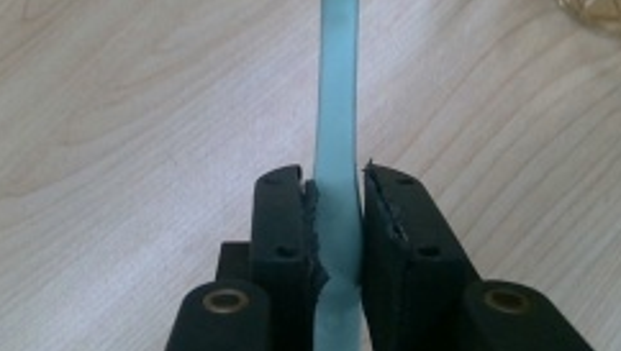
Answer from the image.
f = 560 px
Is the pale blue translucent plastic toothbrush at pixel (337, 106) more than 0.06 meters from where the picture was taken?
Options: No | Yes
Yes
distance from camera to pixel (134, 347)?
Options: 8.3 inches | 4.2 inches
8.3 inches
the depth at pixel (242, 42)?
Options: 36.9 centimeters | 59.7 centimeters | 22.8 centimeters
22.8 centimeters
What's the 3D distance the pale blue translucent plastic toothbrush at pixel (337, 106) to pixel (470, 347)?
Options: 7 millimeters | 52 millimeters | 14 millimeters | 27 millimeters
52 millimeters
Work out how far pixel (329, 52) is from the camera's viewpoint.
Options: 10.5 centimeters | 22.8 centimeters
10.5 centimeters
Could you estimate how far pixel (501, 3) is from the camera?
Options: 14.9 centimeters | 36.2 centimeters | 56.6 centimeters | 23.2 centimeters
23.2 centimeters
